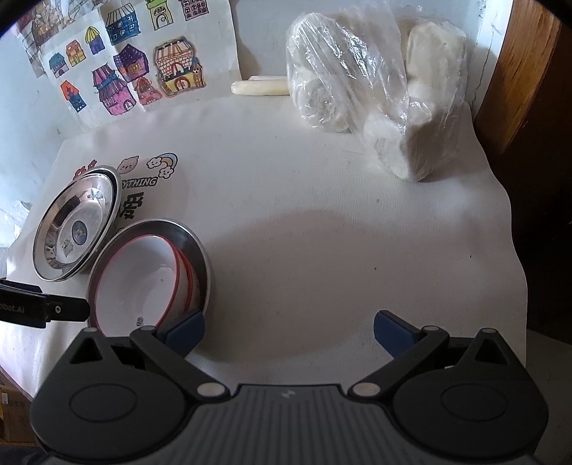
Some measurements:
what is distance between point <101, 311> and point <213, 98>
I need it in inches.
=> 13.3 inches.
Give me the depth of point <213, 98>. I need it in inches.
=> 13.7 inches.
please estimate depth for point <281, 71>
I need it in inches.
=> 12.6 inches.
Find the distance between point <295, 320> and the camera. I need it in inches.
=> 8.0 inches.
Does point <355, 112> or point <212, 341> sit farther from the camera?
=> Point <355, 112>.
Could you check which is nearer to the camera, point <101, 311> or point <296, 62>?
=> Point <101, 311>.
